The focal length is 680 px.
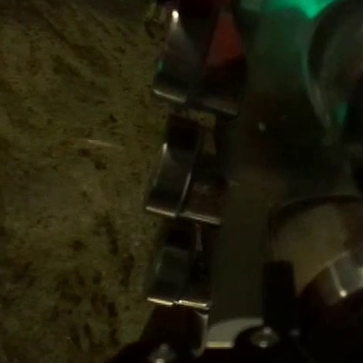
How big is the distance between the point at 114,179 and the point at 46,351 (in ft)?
0.48

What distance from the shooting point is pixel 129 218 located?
1.464 feet

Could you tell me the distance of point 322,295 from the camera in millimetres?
146

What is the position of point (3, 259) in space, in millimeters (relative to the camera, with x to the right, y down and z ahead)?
(-103, 46, 407)

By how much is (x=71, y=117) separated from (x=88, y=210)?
0.341ft

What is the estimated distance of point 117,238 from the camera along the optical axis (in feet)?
1.41

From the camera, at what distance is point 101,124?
0.52 metres

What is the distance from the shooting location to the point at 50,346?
1.191ft

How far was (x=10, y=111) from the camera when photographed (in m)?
0.52

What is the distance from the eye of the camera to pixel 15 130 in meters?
0.50

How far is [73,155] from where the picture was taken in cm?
49.0

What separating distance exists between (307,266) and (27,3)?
21.79 inches

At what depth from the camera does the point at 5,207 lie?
1.447 feet

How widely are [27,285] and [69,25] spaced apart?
1.011 feet

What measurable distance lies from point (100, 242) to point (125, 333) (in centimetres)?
7.2

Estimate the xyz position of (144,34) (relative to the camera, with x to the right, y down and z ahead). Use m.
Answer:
(-0.031, -0.133, 0.636)

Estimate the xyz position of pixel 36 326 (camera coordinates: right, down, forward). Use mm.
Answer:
(-78, 79, 372)
